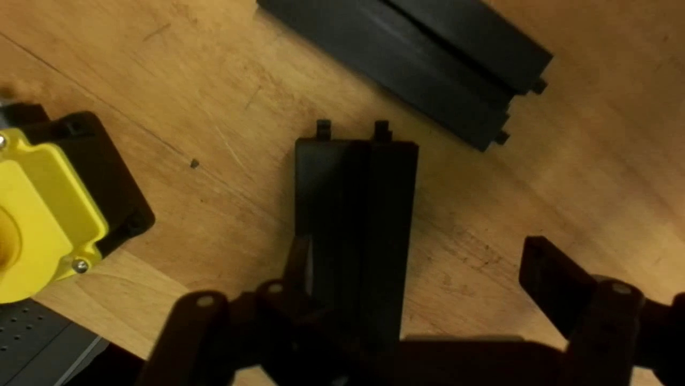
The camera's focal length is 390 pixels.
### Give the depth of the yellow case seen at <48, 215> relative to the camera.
18.1 cm

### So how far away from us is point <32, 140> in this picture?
19.8 cm

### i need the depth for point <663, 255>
26.9 cm

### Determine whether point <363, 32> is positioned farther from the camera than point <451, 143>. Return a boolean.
False

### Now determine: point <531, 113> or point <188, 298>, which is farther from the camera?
Point <531, 113>

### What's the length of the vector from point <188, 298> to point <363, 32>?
16.4 cm

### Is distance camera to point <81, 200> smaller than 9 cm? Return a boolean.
False

